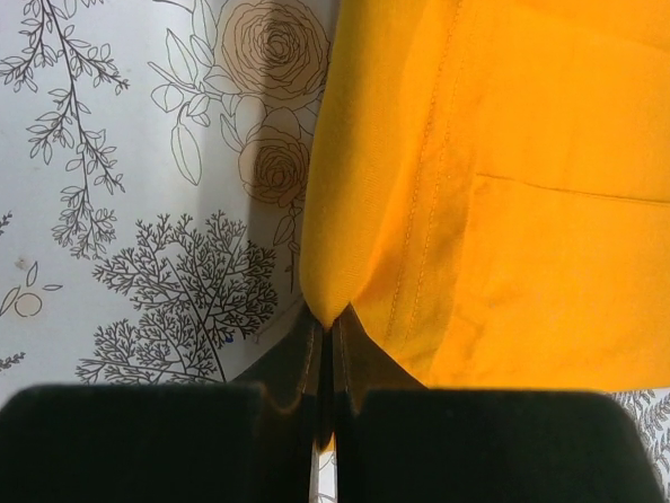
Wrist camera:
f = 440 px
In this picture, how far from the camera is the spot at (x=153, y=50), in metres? approximately 0.141 m
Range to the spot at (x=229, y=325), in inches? approximately 6.2 in
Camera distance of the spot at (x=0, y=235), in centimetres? approximately 13.1 cm
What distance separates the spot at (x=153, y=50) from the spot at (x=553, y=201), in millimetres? approximately 171 mm
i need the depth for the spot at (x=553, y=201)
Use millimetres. approximately 197 mm
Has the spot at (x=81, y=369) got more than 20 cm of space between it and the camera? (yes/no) no
